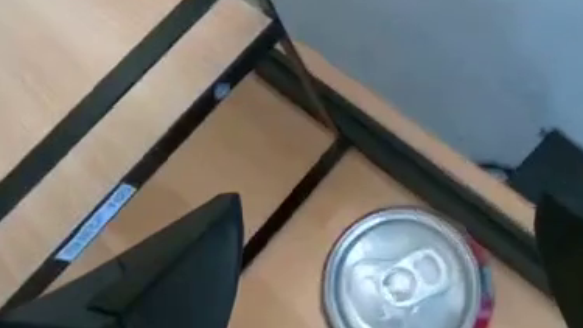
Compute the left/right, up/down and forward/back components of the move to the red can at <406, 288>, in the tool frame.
11 mm right, then 46 mm down, then 39 mm forward.
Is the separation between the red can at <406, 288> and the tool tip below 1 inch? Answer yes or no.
No.
